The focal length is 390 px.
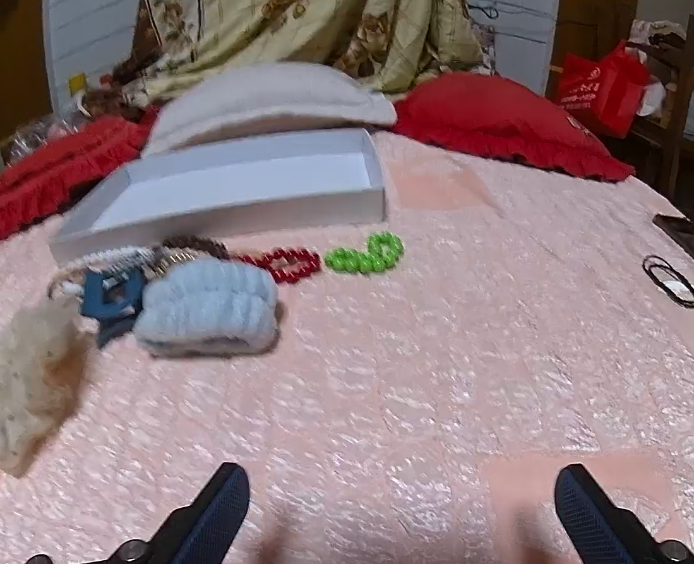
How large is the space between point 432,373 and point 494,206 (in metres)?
0.230

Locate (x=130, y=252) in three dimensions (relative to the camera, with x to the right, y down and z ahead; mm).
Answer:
(-198, -35, 318)

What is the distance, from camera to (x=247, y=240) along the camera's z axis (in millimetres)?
321

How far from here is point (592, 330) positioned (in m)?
0.218

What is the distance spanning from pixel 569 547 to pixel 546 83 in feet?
4.892

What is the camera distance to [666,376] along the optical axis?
182 millimetres

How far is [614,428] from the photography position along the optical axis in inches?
6.21

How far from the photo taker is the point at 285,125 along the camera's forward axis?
0.538 metres

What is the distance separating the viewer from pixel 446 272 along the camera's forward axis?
0.271 m

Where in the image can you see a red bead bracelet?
(282,264)

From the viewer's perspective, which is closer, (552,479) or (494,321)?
(552,479)

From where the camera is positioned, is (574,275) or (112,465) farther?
(574,275)

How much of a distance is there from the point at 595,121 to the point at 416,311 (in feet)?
3.581

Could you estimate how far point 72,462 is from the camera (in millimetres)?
157

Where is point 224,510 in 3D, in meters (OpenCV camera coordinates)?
(-0.034, 0.058, 0.086)

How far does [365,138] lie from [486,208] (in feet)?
0.631

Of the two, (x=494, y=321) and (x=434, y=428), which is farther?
(x=494, y=321)

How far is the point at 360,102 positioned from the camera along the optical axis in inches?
20.65

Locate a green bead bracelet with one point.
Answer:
(369, 258)
